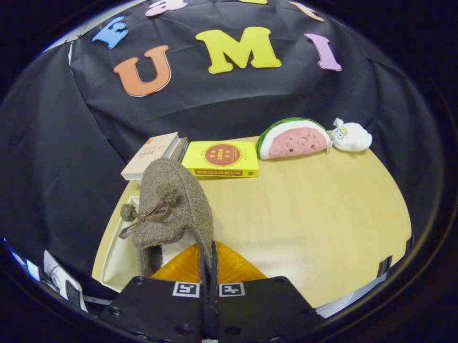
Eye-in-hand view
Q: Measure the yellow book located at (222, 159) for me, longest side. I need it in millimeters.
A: ~258 millimetres.
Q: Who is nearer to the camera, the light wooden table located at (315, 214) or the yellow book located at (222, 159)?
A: The light wooden table.
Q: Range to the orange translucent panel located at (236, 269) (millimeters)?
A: ~87 millimetres.
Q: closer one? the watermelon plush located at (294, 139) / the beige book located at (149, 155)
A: The watermelon plush.
